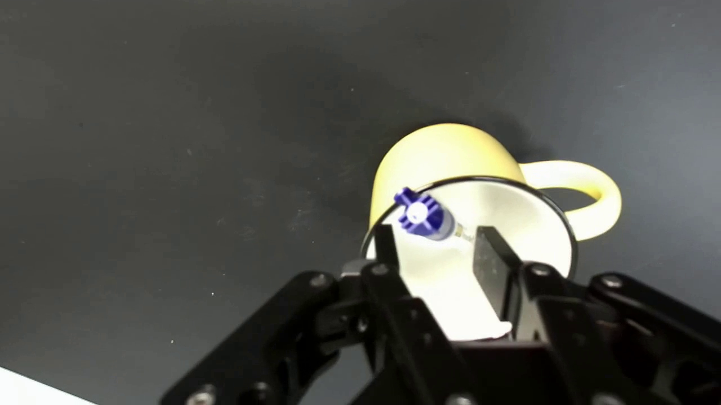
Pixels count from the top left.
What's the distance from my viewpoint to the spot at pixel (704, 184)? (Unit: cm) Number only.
25.3
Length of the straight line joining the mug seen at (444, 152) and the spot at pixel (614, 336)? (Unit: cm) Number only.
10.5
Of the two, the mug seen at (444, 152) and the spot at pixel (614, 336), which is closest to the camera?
spot at pixel (614, 336)
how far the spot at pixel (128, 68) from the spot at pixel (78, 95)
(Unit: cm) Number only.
3.8
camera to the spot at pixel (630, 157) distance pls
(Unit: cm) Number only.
24.6
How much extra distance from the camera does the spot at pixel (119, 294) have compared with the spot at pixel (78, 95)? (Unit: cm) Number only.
8.0
